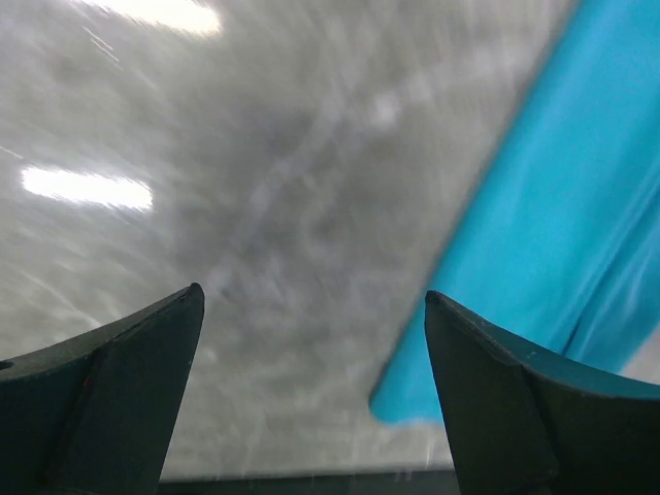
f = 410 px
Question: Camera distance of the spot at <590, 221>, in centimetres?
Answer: Approximately 27.1 cm.

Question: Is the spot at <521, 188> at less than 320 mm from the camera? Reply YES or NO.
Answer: YES

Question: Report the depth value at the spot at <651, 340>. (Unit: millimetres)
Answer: 355 mm or so.

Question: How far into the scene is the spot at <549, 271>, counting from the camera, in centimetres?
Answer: Around 27.9 cm.

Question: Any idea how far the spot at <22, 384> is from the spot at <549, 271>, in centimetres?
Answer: That's roughly 29.6 cm.

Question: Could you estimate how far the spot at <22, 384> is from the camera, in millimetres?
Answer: About 63 mm from the camera.

